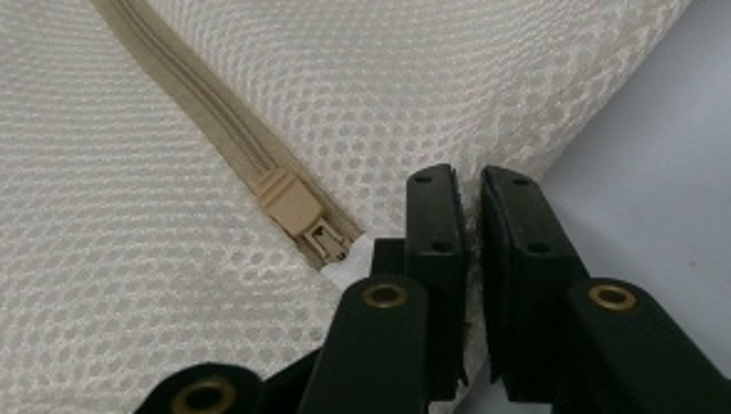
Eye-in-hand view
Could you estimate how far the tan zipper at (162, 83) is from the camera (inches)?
6.6
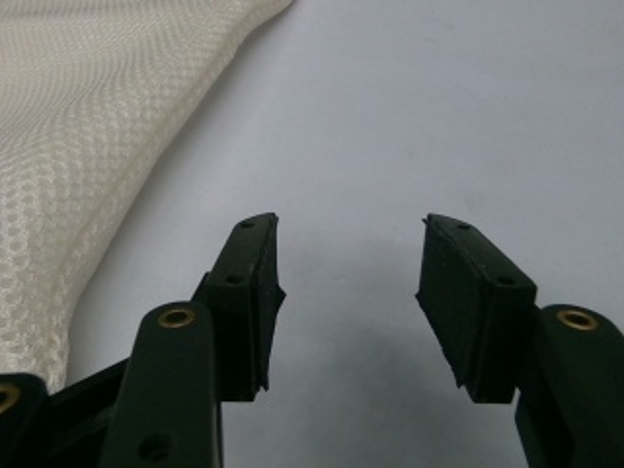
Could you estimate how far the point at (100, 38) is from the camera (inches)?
8.3
